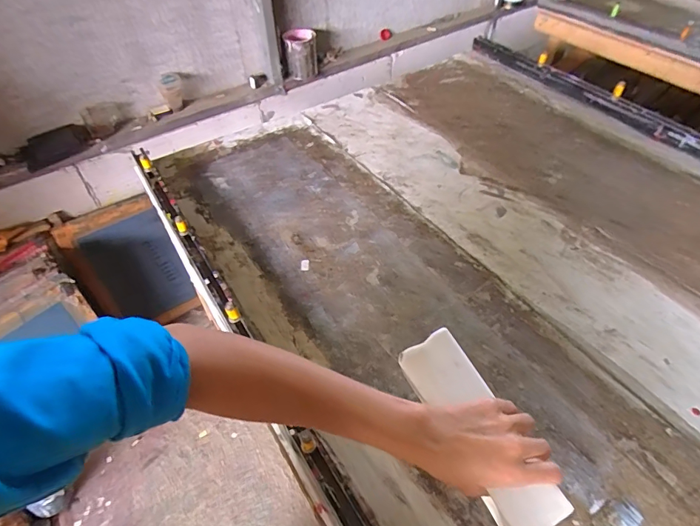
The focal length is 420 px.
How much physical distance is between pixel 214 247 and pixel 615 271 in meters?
0.667

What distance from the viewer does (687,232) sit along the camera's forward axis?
72.3 cm

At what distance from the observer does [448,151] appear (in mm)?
908

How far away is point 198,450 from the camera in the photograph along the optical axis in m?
1.257

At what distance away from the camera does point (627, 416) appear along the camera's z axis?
1.716ft

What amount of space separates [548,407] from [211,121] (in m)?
1.273

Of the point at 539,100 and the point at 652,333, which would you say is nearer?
the point at 652,333

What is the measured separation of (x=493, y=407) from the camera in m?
0.360

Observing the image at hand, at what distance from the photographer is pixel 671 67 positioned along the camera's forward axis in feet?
4.045

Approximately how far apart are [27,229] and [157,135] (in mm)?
451

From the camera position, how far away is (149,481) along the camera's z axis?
1.215m

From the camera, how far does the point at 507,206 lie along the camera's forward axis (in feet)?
2.578

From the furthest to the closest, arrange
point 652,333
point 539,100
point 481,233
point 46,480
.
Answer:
point 539,100
point 481,233
point 652,333
point 46,480

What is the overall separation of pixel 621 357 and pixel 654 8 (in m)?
1.612

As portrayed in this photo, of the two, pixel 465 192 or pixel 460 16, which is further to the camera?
pixel 460 16

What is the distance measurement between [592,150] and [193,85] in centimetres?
114.8

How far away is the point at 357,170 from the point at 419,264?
28.1 cm

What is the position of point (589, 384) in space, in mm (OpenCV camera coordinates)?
(315, 160, 552)

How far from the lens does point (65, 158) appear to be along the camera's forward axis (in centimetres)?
118.1

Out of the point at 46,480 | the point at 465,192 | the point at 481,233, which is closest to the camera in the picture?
the point at 46,480

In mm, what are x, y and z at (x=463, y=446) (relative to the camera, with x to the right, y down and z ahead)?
(92, 149, 341)

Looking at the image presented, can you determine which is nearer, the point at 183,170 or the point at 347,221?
the point at 347,221

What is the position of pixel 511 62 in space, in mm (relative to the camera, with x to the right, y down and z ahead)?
(442, -548, 1148)
